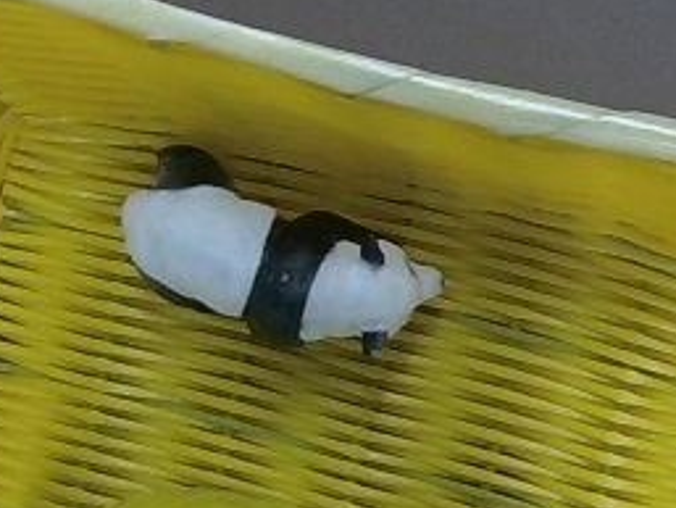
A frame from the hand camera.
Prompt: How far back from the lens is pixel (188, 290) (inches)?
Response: Approximately 12.3 inches.

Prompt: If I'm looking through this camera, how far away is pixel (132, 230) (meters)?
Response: It's 0.318 meters away.

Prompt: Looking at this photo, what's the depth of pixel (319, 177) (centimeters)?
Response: Around 34.2 centimeters.

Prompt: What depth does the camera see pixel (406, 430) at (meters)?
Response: Depth: 0.338 meters.

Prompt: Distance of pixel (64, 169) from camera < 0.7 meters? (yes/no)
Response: yes

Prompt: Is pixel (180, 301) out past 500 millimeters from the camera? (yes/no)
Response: no

